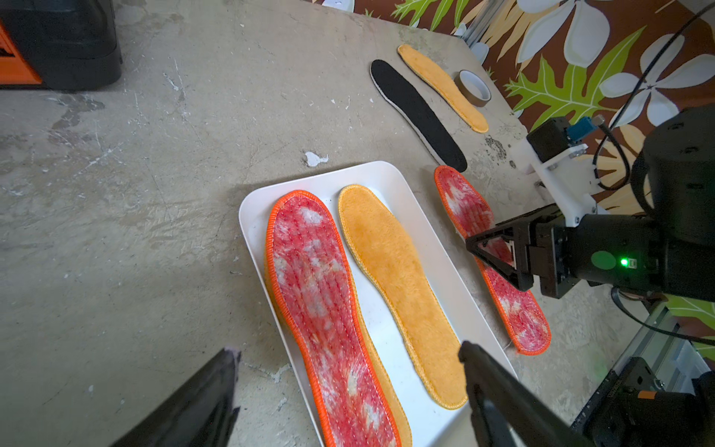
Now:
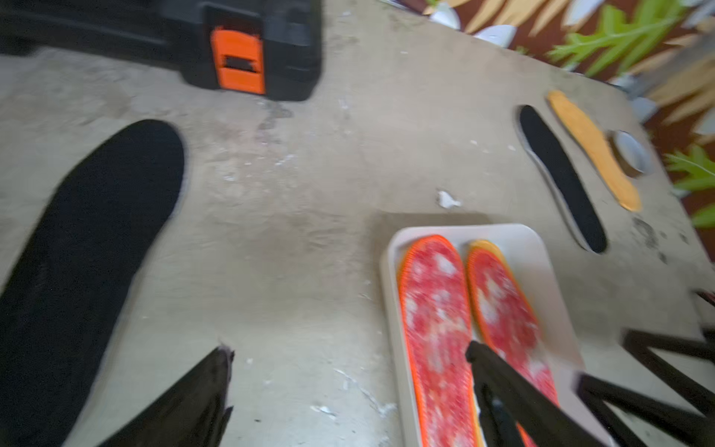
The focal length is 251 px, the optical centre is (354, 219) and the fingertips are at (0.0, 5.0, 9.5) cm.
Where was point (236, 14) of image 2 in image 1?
out of view
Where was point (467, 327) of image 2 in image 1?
[344, 266]
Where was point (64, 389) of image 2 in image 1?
out of view
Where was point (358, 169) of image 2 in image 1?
[204, 149]
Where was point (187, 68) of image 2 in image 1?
out of view
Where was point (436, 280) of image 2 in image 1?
[305, 232]
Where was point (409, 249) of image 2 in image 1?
[270, 211]
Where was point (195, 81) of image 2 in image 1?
out of view
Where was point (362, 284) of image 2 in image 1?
[230, 262]
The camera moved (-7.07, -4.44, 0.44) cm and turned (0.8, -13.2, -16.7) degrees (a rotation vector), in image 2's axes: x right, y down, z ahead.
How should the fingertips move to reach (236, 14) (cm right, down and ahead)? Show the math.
Same point in image 1: out of view, so can't triangulate
Depth by eye ≈ 19.1 cm
Right of the camera ≈ -9.1 cm
Down from the camera ≈ -14.6 cm
From the fingertips = (right, down, depth) - fingertips = (-9.1, -14.6, 19.1) - (0.0, 5.0, 9.5) = (-9.1, -19.6, 9.6) cm
Would closing now pinch that exact spot? no
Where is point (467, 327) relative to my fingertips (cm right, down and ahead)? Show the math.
Same point in image 1: (344, 266)
Lens distortion: small
With the camera's turn undone = (344, 266) rotated by (-0.8, 13.2, 16.7) degrees = (388, 274)
Shift in x = 388 - 467 = -79 px
Pixels from centre = 388 - 354 = 34 px
Depth = (focal length × move right - pixels from centre × move ahead) / shift = (251 × (-7.07) - 34 × 0.44) / (-79) = (-1774.57 - 14.96) / (-79) = -1789.53 / (-79) = 22.7 cm
Right of the camera ≈ 10.3 cm
Down from the camera ≈ 9.2 cm
From the fingertips = (right, down, depth) - fingertips = (10.3, 9.2, 22.7) - (0.0, 5.0, 9.5) = (10.3, 4.2, 13.2) cm
Would closing now pinch that exact spot? no
